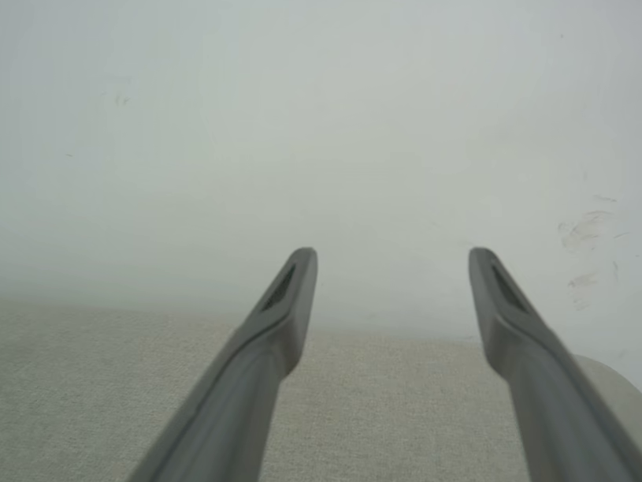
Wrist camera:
So how far is point <114, 179> from point <382, 14> (cm)?
48.9 cm
need distance point <500, 166> to point <268, 87>
Use cm.
36.3 cm
What's the straight distance from point <63, 386> over to point <532, 270> (cm)?
62.7 cm
